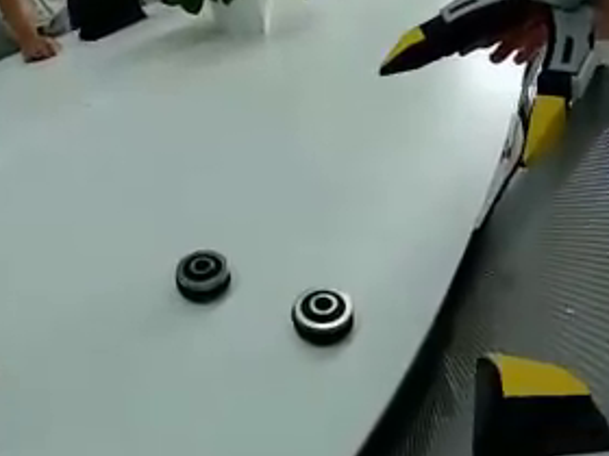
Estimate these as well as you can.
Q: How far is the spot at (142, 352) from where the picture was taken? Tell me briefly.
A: The spot at (142, 352) has a depth from the camera of 31.4 centimetres.
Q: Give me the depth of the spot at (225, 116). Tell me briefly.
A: The spot at (225, 116) has a depth from the camera of 61.6 centimetres.
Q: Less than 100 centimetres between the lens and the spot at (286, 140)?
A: Yes.
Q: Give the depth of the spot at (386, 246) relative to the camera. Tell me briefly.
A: The spot at (386, 246) sits 39.6 centimetres from the camera.
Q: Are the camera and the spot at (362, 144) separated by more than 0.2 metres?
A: Yes.
